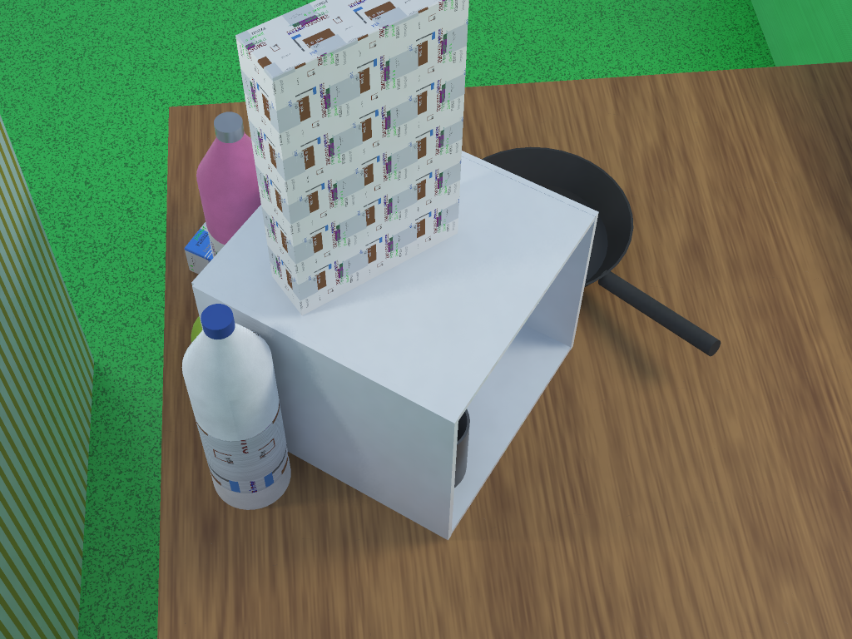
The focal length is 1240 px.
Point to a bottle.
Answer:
(237, 410)

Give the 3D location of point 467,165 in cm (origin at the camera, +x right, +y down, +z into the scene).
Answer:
(4.4, -16.6, 134.2)

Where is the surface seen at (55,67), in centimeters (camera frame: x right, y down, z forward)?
(-79.9, -54.2, 267.9)

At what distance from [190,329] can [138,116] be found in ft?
3.943

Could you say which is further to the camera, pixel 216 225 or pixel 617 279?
pixel 617 279

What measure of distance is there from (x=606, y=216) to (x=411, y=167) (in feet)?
1.715

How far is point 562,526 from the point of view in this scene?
1.376 meters

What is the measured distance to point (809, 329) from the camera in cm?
153.2

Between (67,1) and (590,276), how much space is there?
5.669 ft

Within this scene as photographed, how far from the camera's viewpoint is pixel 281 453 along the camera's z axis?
1.337m

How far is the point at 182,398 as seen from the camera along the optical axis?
1465 millimetres

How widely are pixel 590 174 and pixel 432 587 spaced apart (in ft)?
1.967

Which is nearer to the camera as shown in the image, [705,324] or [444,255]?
[444,255]

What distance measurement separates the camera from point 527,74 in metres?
2.681

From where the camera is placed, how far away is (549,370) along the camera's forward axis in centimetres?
148.5

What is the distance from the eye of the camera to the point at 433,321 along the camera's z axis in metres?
1.224

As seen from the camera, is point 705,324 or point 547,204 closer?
point 547,204

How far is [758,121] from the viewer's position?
1733 mm
